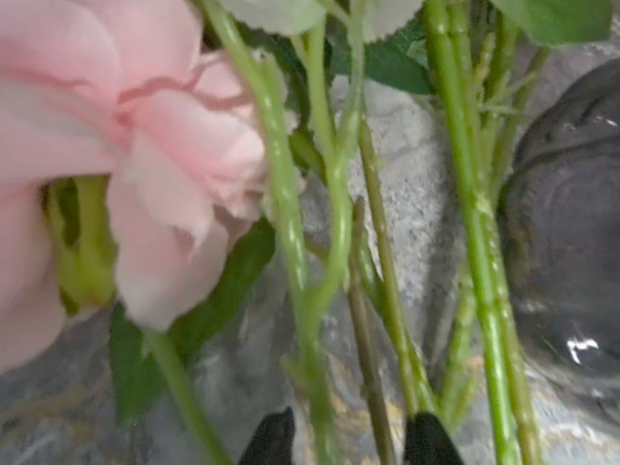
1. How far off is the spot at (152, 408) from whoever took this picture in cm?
I'd say 12.8 cm.
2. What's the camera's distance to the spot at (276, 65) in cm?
Maybe 8.7 cm.
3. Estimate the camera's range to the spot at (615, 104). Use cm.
Maybe 10.5 cm.
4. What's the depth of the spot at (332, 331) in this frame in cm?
13.6 cm or so.
